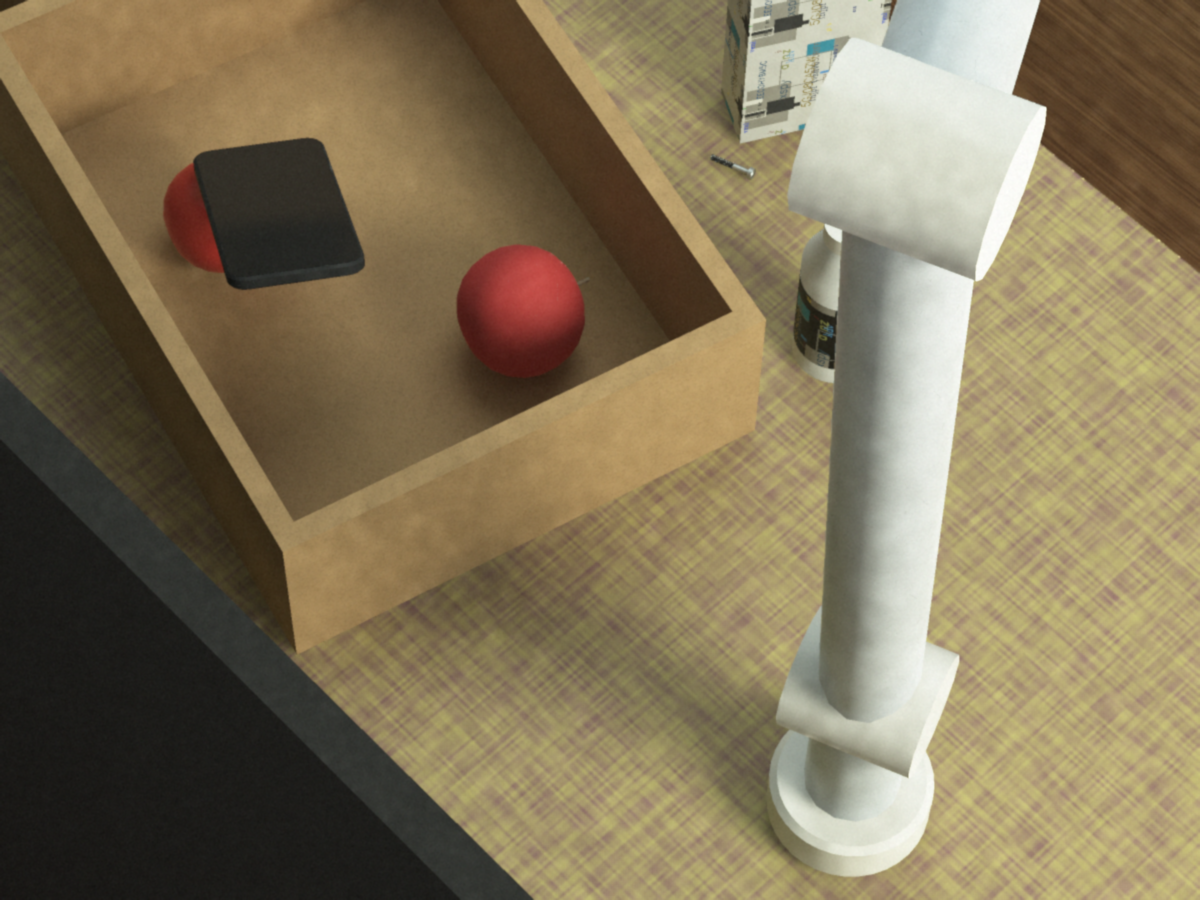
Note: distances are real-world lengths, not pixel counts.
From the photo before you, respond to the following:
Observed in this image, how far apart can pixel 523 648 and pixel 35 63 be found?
0.460 meters

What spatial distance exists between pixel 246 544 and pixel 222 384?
0.439 feet

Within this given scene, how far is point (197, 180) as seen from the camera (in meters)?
2.013

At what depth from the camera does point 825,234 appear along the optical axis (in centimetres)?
194.8

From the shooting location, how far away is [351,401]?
203.2 centimetres

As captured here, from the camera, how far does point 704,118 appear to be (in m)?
2.141

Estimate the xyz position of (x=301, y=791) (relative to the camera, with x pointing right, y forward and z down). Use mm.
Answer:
(-118, 1379, 135)

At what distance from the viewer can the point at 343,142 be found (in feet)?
6.973

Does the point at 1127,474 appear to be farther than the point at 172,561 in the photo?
Yes

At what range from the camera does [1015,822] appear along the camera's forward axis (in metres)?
1.905

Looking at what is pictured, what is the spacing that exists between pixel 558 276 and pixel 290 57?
275 mm

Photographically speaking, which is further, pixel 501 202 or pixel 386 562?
pixel 501 202

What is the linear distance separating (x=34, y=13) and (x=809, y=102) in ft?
1.534

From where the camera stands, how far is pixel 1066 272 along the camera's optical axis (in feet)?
6.849

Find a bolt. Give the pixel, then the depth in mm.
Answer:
[734, 166], 2117 mm

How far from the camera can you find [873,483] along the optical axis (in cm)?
148.1

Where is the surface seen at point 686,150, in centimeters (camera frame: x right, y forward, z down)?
(5.3, 212.9, -18.4)
